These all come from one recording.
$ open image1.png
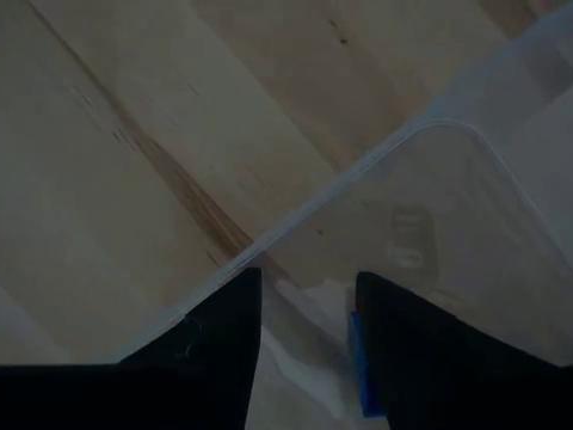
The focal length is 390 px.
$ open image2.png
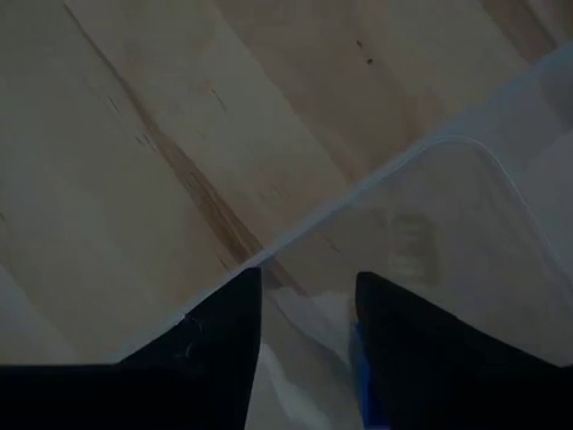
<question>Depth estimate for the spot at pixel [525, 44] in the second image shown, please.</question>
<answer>Around 14.9 cm.</answer>
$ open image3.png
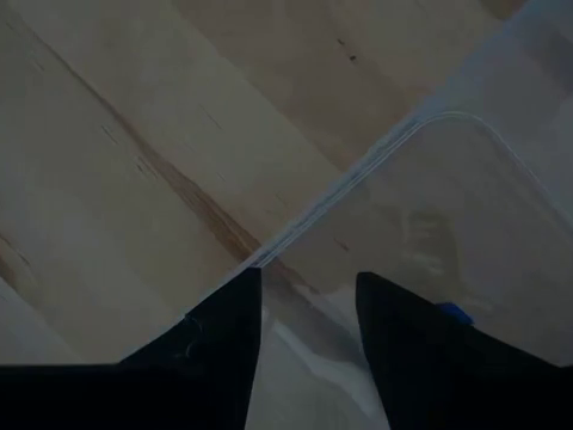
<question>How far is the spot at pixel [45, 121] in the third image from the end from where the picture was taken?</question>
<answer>Around 15.3 cm.</answer>
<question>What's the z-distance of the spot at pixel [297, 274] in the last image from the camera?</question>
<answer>Around 16.1 cm.</answer>
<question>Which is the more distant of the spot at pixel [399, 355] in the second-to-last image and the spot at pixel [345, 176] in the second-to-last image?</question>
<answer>The spot at pixel [345, 176] in the second-to-last image.</answer>
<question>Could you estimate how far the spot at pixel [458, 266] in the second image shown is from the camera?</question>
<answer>Around 15.8 cm.</answer>
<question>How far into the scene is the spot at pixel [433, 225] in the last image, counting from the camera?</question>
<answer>Around 15.5 cm.</answer>
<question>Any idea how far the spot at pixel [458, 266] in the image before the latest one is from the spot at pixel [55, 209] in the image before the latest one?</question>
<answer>Around 16.8 cm.</answer>
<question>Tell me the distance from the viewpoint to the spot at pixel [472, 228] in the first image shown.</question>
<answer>Around 15.5 cm.</answer>
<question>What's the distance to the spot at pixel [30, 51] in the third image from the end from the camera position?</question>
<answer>Around 15.0 cm.</answer>
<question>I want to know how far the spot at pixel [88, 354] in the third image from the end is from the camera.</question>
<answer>Around 16.5 cm.</answer>
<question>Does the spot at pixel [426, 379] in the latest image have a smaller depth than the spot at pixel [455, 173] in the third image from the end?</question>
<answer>Yep.</answer>
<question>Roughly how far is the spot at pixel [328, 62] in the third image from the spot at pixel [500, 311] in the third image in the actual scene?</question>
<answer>Around 12.0 cm.</answer>
